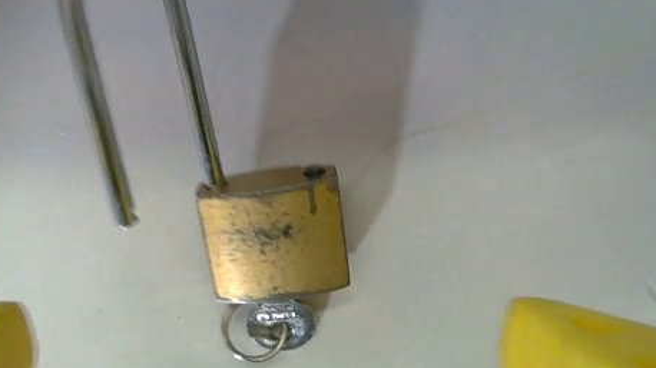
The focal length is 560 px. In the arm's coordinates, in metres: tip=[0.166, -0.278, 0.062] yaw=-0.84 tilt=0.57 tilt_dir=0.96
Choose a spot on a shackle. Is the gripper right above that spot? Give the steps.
Shackle: at (182, 50)
Where the gripper would land: (284, 293)
Error right in the picture ≈ -0.018 m
Error up in the picture ≈ 0.050 m
Picture right, in the arm's axes = (cos(yaw), sin(yaw)) = (cos(-0.84), sin(-0.84)) = (0.667, -0.745)
Picture up, in the arm's axes = (-sin(yaw), cos(yaw)) = (0.745, 0.667)
Move = error right × picture right + error up × picture up = -0.018 × (0.667, -0.745) + 0.050 × (0.745, 0.667) = (0.025, 0.047) m
New position = tip + move = (0.166, -0.278) + (0.025, 0.047) = (0.191, -0.231) m
Length of the move = √(0.025² + 0.047²) = 0.053 m
Lined up (within 0.02 m)? 0.053 ≥ 0.02, so no
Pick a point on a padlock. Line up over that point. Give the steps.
Padlock: at (272, 235)
Where the gripper would land: (284, 293)
Error right in the picture ≈ -0.002 m
Error up in the picture ≈ 0.013 m
Picture right, in the arm's axes = (cos(yaw), sin(yaw)) = (cos(-0.84), sin(-0.84)) = (0.667, -0.745)
Picture up, in the arm's axes = (-sin(yaw), cos(yaw)) = (0.745, 0.667)
Move = error right × picture right + error up × picture up = -0.002 × (0.667, -0.745) + 0.013 × (0.745, 0.667) = (0.008, 0.010) m
New position = tip + move = (0.166, -0.278) + (0.008, 0.010) = (0.174, -0.268) m
Length of the move = √(0.008² + 0.010²) = 0.013 m
Already lined up (within 0.02 m)? 0.013 < 0.02, so yes
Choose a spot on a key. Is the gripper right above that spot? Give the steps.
Key: at (262, 325)
Where the gripper would land: (284, 293)
Error right in the picture ≈ -0.007 m
Error up in the picture ≈ -0.010 m
Picture right, in the arm's axes = (cos(yaw), sin(yaw)) = (cos(-0.84), sin(-0.84)) = (0.667, -0.745)
Picture up, in the arm's axes = (-sin(yaw), cos(yaw)) = (0.745, 0.667)
Move = error right × picture right + error up × picture up = -0.007 × (0.667, -0.745) + (-0.010) × (0.745, 0.667) = (-0.012, -0.001) m
New position = tip + move = (0.166, -0.278) + (-0.012, -0.001) = (0.154, -0.279) m
Length of the move = √((-0.012)² + (-0.001)²) = 0.012 m
Lined up (within 0.02 m)? 0.012 < 0.02, so yes
